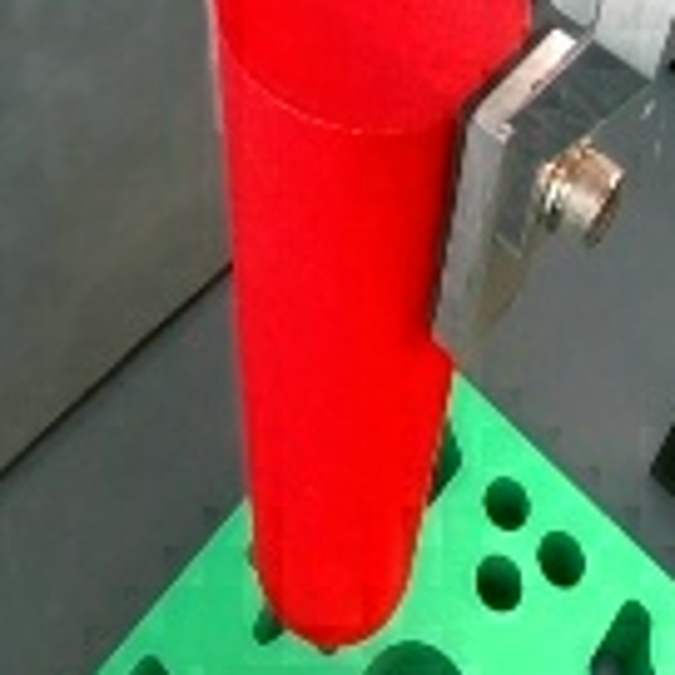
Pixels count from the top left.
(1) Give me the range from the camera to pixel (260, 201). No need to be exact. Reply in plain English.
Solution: Seen from the camera, pixel (260, 201) lies at a depth of 5 inches.
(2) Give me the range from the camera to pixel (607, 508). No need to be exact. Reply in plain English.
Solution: Seen from the camera, pixel (607, 508) lies at a depth of 17 inches.
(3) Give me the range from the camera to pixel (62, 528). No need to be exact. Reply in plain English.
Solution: Seen from the camera, pixel (62, 528) lies at a depth of 17 inches.
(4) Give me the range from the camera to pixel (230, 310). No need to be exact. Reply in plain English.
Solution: Seen from the camera, pixel (230, 310) lies at a depth of 19 inches.
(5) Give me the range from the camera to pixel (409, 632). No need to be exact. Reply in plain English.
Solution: Seen from the camera, pixel (409, 632) lies at a depth of 14 inches.
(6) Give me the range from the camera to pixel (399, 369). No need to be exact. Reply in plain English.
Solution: Seen from the camera, pixel (399, 369) lies at a depth of 6 inches.
